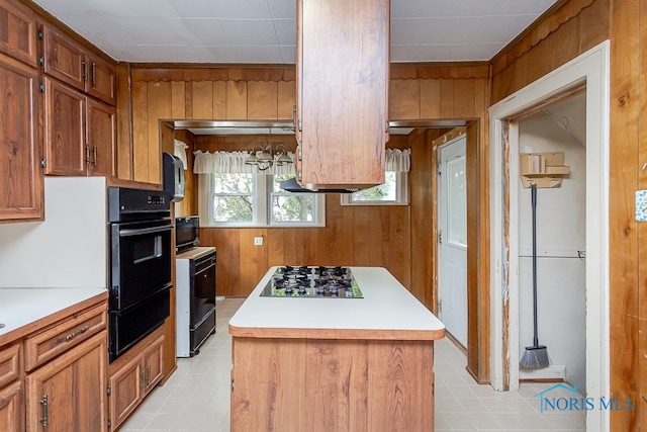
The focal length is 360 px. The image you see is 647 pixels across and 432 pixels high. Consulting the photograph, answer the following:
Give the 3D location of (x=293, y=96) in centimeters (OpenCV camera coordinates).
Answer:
(-22, -90, 272)

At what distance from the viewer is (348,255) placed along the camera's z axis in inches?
195

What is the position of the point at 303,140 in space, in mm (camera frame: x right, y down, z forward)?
(-81, -312, 1490)

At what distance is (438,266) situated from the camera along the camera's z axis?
12.9ft

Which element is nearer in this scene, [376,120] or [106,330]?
[376,120]

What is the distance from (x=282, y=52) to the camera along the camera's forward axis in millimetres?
2531

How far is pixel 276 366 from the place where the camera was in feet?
5.00

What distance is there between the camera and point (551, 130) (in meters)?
2.69

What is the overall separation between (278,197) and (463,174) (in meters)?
2.54

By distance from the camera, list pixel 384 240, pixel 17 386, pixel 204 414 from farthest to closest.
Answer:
pixel 384 240
pixel 204 414
pixel 17 386

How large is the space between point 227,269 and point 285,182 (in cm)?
299

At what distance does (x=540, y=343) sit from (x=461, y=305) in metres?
0.77

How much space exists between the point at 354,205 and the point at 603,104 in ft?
11.3

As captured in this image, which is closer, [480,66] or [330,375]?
[330,375]

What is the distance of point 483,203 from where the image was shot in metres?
2.70

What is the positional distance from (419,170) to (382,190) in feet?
2.12

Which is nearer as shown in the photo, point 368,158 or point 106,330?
point 368,158

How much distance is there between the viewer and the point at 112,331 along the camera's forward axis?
6.57 feet

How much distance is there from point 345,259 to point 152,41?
3420 mm

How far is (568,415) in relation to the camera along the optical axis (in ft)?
7.68

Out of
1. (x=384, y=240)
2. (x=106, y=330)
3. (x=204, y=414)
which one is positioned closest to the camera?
(x=106, y=330)

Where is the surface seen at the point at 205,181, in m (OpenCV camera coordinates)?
(-1.62, -0.47, 5.00)

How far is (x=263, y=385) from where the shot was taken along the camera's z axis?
5.00 ft
